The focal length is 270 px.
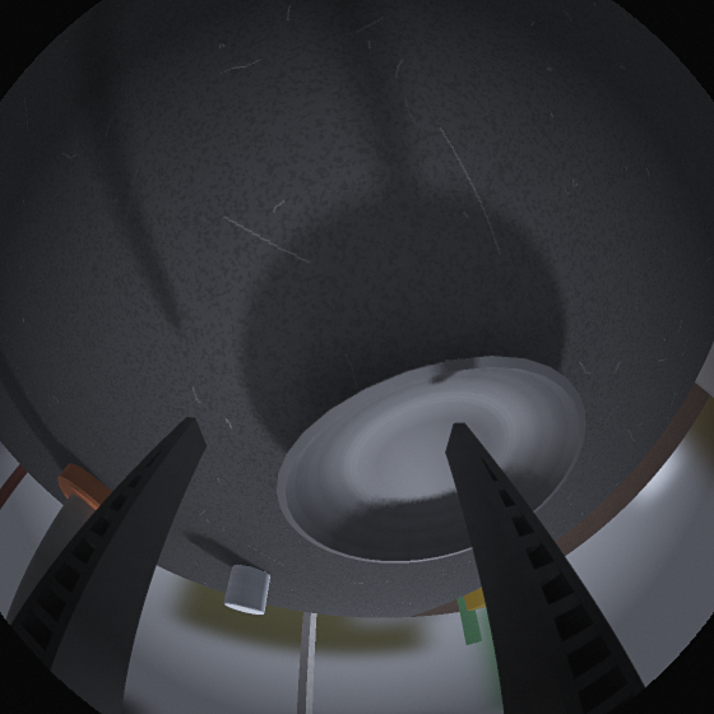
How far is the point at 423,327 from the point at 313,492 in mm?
74

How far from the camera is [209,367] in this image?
8.8 cm

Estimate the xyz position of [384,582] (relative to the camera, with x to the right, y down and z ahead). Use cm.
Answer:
(2.5, 20.4, 18.8)

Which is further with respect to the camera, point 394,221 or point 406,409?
point 406,409

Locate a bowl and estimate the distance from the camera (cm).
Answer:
[402, 464], 10.4 cm

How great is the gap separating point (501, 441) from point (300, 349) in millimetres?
89

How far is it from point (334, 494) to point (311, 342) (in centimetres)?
6.5

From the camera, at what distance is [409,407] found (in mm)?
90

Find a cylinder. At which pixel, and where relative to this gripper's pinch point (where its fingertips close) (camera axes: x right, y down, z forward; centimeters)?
(247, 589), offset (-7.8, 16.6, 7.8)

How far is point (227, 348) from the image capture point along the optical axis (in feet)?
0.277

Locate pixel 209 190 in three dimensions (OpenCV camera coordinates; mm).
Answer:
(-43, -49, 62)

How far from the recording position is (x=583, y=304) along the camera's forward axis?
7.8 cm

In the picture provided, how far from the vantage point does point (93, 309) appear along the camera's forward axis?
0.075 metres

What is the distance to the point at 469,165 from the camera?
0.060 m

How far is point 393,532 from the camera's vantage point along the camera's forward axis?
0.117 metres

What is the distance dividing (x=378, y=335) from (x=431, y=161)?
0.180 feet

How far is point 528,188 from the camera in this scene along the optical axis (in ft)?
0.202

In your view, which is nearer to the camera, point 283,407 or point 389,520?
point 283,407
